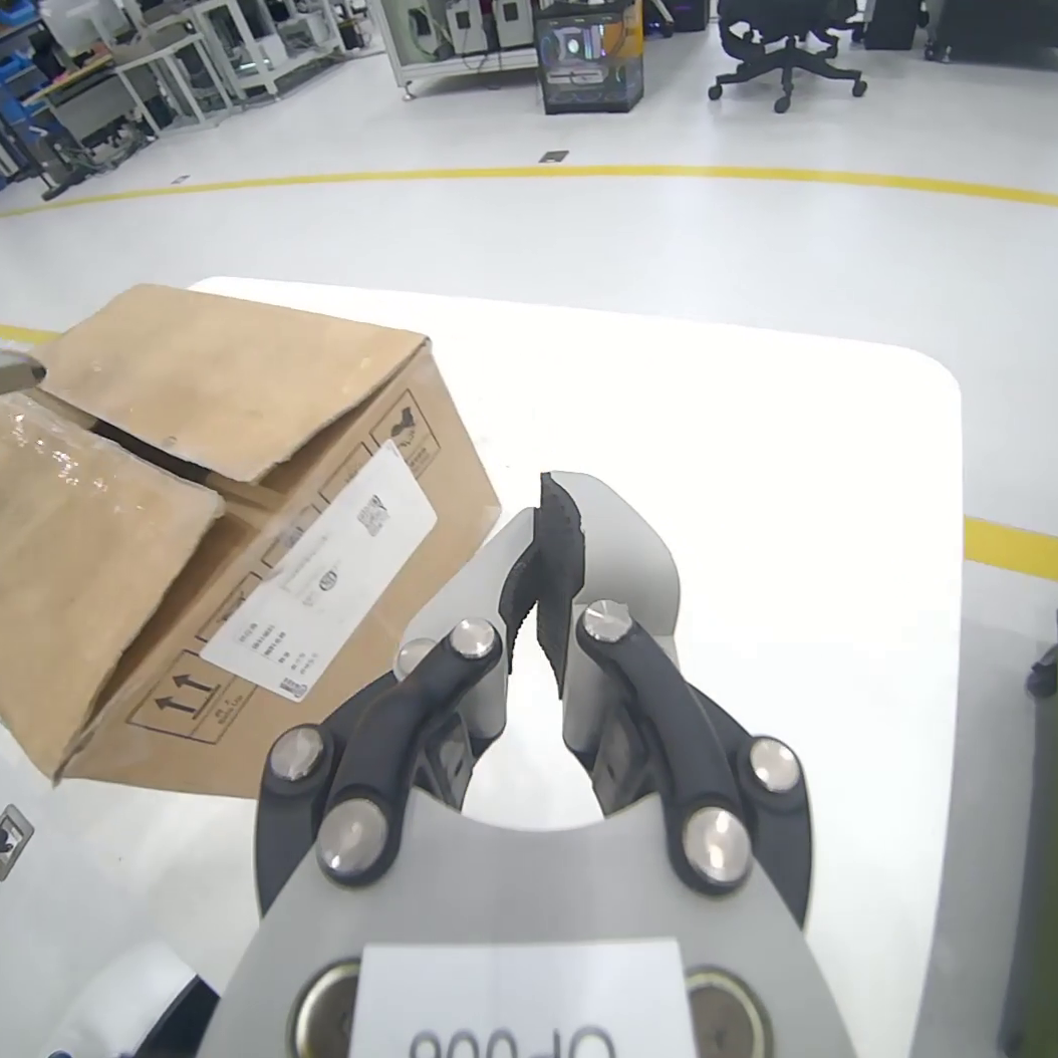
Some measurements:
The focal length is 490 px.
Prompt: Quick question, how long is the white label @ 324,571, in centimeters? Digits only.
Response: 13.0

Prompt: Depth estimate for the white label @ 324,571, please. (in centimeters) Digits only.
Response: 24.3

